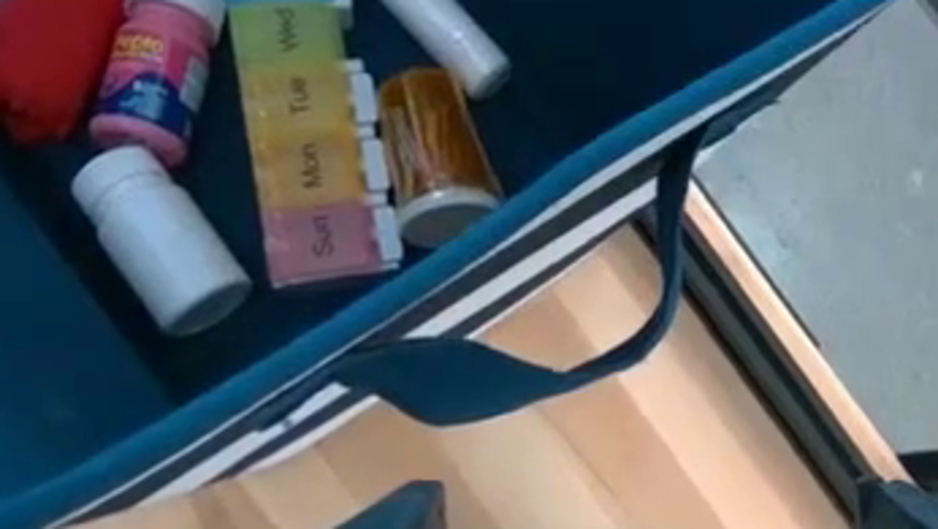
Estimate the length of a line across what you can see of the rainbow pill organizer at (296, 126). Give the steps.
True size ≈ 5.3 cm
Edge pixels: (239, 93), (362, 73)
Size in the image = √((362 - 239)² + (93 - 73)²) = 125 px
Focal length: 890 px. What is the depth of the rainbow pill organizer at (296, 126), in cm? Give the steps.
Depth = focal length · true size / size in the image = 890 · 5.3 / 125 = 37.7 cm
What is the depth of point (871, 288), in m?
1.415
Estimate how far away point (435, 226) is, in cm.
38.1
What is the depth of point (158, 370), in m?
0.355
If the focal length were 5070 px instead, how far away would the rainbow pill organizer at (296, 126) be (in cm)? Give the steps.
Depth = focal length · true size / size in the image = 5070 · 5.3 / 125 = 215.0 cm
